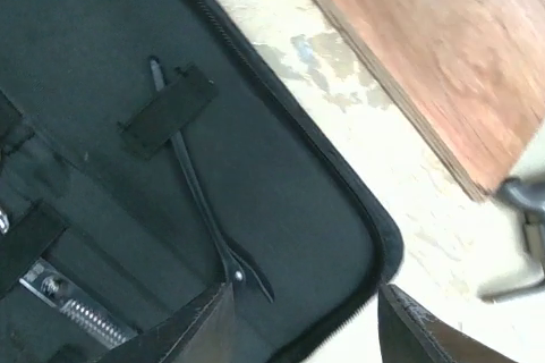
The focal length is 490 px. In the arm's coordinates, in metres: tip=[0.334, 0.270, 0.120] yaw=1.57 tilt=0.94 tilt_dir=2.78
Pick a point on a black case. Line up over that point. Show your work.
Black case: pixel (65, 6)
Where the gripper would land: (219, 275)
Offset right in the picture ≈ -0.070 m
Offset up in the picture ≈ 0.114 m
Picture right, in the arm's axes = (cos(yaw), sin(yaw)) = (cos(1.57), sin(1.57)) = (0.001, 1.000)
Picture up, in the arm's axes = (-sin(yaw), cos(yaw)) = (-1.000, 0.001)
Move = offset right × picture right + offset up × picture up = -0.070 × (0.001, 1.000) + 0.114 × (-1.000, 0.001) = (-0.114, -0.070) m
New position = tip + move = (0.334, 0.270) + (-0.114, -0.070) = (0.220, 0.200) m
Distance to move = √((-0.114)² + (-0.070)²) = 0.134 m
Already lined up (within 0.02 m)? 0.134 ≥ 0.02, so no
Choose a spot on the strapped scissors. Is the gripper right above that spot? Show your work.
Strapped scissors: pixel (44, 281)
Where the gripper would land: (219, 275)
Offset right in the picture ≈ -0.074 m
Offset up in the picture ≈ 0.000 m
Picture right, in the arm's axes = (cos(yaw), sin(yaw)) = (cos(1.57), sin(1.57)) = (0.001, 1.000)
Picture up, in the arm's axes = (-sin(yaw), cos(yaw)) = (-1.000, 0.001)
Move = offset right × picture right + offset up × picture up = -0.074 × (0.001, 1.000) + 0.000 × (-1.000, 0.001) = (0.000, -0.074) m
New position = tip + move = (0.334, 0.270) + (0.000, -0.074) = (0.334, 0.196) m
Distance to move = √(0.000² + (-0.074)²) = 0.074 m
Lined up (within 0.02 m)? 0.074 ≥ 0.02, so no
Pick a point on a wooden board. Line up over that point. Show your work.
Wooden board: pixel (471, 13)
Where the gripper would land: (219, 275)
Offset right in the picture ≈ 0.148 m
Offset up in the picture ≈ 0.152 m
Picture right, in the arm's axes = (cos(yaw), sin(yaw)) = (cos(1.57), sin(1.57)) = (0.001, 1.000)
Picture up, in the arm's axes = (-sin(yaw), cos(yaw)) = (-1.000, 0.001)
Move = offset right × picture right + offset up × picture up = 0.148 × (0.001, 1.000) + 0.152 × (-1.000, 0.001) = (-0.152, 0.148) m
New position = tip + move = (0.334, 0.270) + (-0.152, 0.148) = (0.182, 0.418) m
Distance to move = √((-0.152)² + 0.148²) = 0.212 m
Already lined up (within 0.02 m)? 0.212 ≥ 0.02, so no
